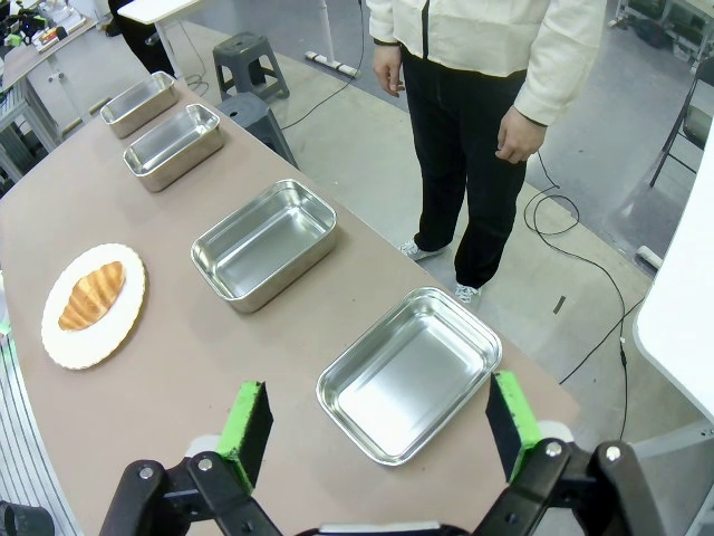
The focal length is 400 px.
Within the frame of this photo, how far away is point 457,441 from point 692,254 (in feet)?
1.640

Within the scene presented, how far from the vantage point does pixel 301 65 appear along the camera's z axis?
98.99 inches

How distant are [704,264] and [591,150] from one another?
5.505 ft

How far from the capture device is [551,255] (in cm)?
153.8

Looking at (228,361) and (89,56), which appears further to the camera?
(89,56)

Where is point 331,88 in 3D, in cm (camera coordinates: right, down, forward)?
(-16.1, -117.2, 232.8)

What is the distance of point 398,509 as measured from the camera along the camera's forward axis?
380 millimetres

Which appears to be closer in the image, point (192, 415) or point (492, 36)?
point (192, 415)

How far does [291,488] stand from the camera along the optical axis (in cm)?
40.1

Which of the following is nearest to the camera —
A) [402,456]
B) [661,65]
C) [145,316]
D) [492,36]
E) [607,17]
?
[402,456]

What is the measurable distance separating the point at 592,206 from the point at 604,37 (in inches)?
87.72

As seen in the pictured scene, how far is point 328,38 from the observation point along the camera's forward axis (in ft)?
8.192

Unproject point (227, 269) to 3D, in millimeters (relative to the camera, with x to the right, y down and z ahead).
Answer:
(-188, -10, 558)

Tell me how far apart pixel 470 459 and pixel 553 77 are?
0.584 metres

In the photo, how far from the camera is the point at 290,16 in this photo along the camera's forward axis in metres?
3.049

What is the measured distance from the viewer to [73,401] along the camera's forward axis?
0.468 metres

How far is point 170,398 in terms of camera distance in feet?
1.524

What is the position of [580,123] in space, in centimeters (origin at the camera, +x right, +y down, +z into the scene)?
(129.8, -89.2, 197.9)

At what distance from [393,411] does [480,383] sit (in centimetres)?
10.3

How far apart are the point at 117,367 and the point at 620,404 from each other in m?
1.512

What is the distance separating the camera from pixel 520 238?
5.218 ft

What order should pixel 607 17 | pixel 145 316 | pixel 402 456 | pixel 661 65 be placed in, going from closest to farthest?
pixel 402 456
pixel 145 316
pixel 661 65
pixel 607 17

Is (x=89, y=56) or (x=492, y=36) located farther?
(x=89, y=56)
